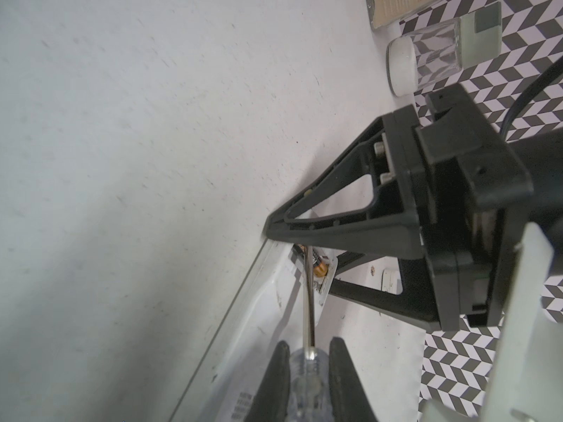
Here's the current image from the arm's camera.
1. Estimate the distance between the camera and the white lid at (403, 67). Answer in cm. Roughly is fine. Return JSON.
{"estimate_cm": 30}
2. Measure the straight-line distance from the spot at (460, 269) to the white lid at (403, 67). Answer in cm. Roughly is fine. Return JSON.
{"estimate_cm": 32}
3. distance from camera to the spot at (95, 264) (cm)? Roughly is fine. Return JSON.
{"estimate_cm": 8}
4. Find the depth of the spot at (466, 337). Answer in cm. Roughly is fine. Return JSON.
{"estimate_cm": 52}
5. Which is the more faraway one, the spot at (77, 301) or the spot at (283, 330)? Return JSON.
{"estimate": "spot at (283, 330)"}
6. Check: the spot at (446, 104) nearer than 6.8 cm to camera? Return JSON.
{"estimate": false}
